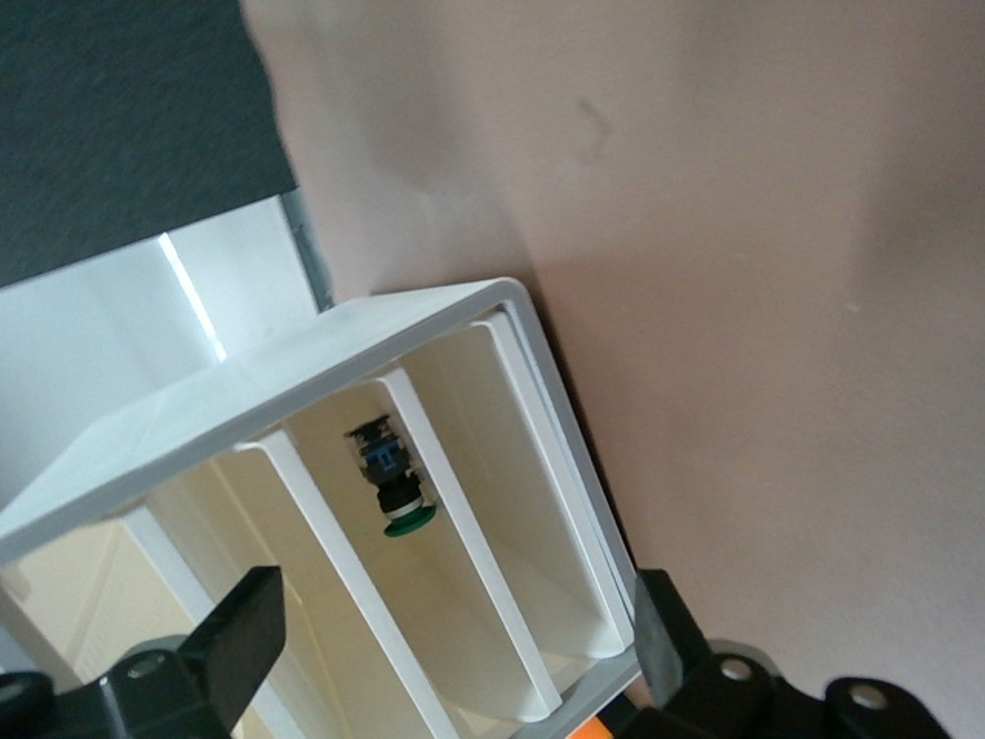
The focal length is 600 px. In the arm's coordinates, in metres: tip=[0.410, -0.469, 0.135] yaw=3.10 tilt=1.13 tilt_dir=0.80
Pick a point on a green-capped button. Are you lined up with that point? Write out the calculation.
Green-capped button: at (396, 494)
Going straight down, the gripper lands at: (779, 375)
Error right in the image ≈ -0.155 m
Error up in the image ≈ -0.187 m
Image right, in the arm's axes = (cos(yaw), sin(yaw)) = (cos(3.10), sin(3.10)) = (-0.999, 0.042)
Image up, in the arm's axes = (-sin(yaw), cos(yaw)) = (-0.042, -0.999)
Move = error right · image right + error up · image up = -0.155 · (-0.999, 0.042) + (-0.187) · (-0.042, -0.999) = (0.163, 0.180) m
New position = tip + move = (0.410, -0.469) + (0.163, 0.180) = (0.573, -0.289) m
Distance to move = √(0.163² + 0.180²) = 0.243 m
Lined up (within 0.02 m)? 0.243 ≥ 0.02, so no
